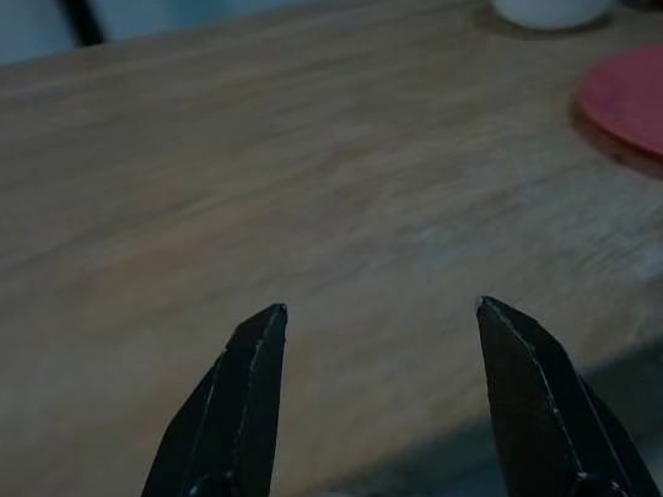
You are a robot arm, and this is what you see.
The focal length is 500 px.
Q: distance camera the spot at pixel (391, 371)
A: 21.1 cm.
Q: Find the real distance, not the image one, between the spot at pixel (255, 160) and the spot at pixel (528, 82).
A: 22.2 cm.
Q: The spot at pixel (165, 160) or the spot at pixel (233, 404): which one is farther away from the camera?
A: The spot at pixel (165, 160).
